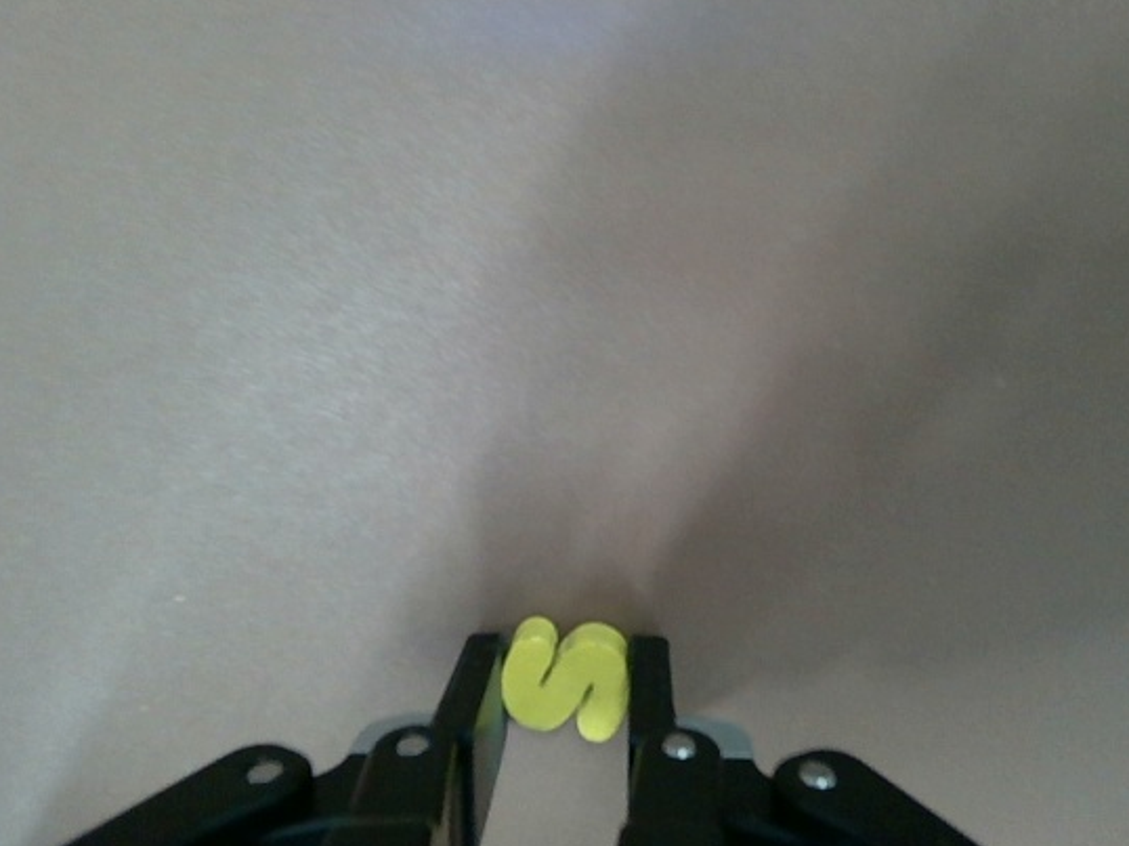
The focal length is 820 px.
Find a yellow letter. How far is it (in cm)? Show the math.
Position in the image: (557, 681)
Endpoints: (559, 724), (573, 630)
Apparent span = √((573 − 559)² + (724 − 630)²) = 95 px
Real span ≈ 1.7 cm
Depth = focal length × real span / apparent span = 820 × 1.7 / 95 = 14.7 cm
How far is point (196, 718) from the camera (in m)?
0.17
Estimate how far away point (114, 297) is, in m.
0.15
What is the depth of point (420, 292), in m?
0.15
